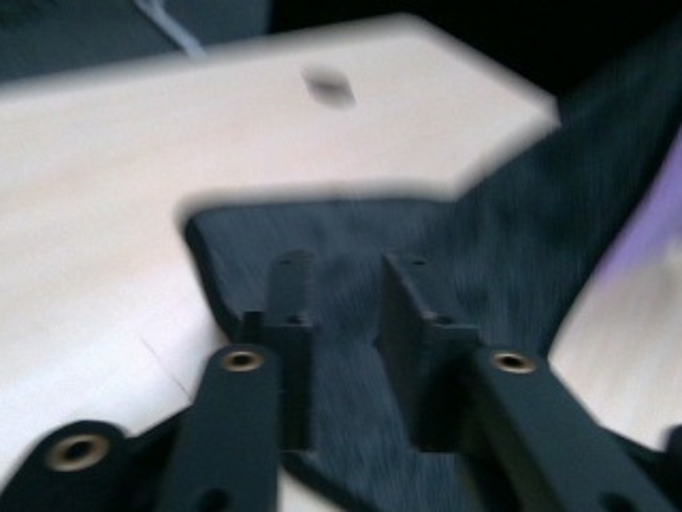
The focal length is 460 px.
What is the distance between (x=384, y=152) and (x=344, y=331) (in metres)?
0.197

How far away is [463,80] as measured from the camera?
1.830ft

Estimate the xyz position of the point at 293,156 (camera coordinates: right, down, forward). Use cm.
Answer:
(-3.9, -7.9, 36.8)

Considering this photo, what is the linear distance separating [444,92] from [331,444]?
1.379 ft

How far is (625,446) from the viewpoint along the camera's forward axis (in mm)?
66

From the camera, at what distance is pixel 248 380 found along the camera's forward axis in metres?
0.065

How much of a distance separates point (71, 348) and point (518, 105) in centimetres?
52.2

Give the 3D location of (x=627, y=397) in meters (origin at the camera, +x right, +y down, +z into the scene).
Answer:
(0.176, 0.087, 0.297)

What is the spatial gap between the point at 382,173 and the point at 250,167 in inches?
4.31

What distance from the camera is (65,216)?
267mm

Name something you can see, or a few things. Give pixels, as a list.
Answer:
- cloth [497,237]

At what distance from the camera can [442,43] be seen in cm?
61.9

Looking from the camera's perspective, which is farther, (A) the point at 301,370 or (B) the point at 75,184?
(B) the point at 75,184

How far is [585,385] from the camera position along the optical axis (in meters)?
0.294

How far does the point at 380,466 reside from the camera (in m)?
0.222

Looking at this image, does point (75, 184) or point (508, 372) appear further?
point (75, 184)

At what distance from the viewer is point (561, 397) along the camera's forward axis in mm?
64

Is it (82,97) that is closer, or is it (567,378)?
(567,378)
